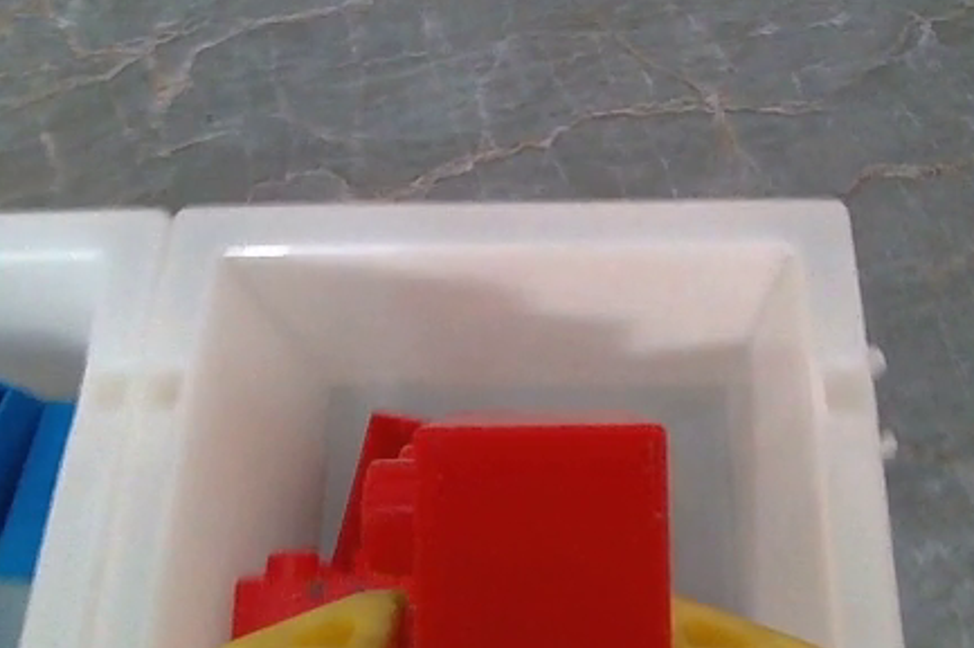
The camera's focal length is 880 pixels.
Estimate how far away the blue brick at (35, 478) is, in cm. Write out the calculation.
True size ≈ 3.7 cm
Opposite edges: (11, 576), (54, 404)
Size in the image = √((54 - 11)² + (576 - 404)²) = 177 px
Depth = focal length × true size / size in the image = 880 × 3.7 / 177 = 18.4 cm
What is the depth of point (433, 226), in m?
0.155
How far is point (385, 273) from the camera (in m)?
0.159
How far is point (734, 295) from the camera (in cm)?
16.5
